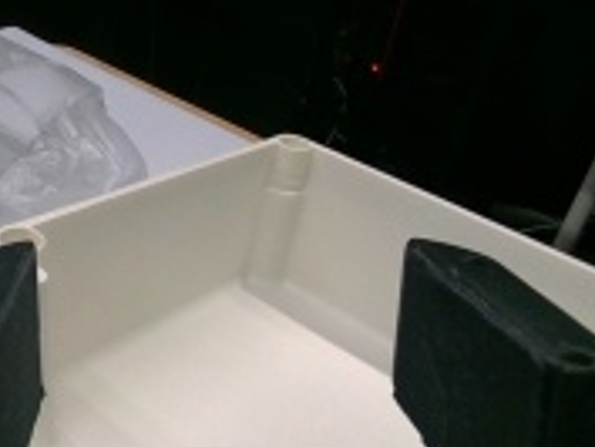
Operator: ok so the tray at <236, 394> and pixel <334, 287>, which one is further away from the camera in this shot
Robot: pixel <334, 287>
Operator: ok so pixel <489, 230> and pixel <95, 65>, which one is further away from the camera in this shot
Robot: pixel <95, 65>
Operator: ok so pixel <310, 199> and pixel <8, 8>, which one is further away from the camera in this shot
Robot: pixel <8, 8>
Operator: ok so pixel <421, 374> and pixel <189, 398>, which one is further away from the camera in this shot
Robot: pixel <189, 398>
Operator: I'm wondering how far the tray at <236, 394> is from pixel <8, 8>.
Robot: approximately 1.254 metres
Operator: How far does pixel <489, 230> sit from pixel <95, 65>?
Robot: approximately 0.473 metres
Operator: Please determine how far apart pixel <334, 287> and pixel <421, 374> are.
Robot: approximately 0.280 metres
